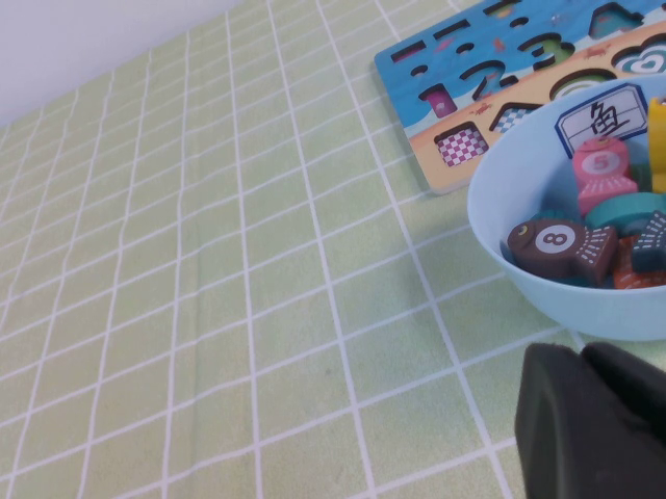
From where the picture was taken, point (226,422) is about 36.3 centimeters away.
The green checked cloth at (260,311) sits 41.5 centimeters from the camera.
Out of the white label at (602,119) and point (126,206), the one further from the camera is point (126,206).
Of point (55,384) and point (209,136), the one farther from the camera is point (209,136).
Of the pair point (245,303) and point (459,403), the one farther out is point (245,303).
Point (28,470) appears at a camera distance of 41.0 centimeters.
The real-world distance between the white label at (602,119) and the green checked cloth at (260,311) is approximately 23.5 centimeters.
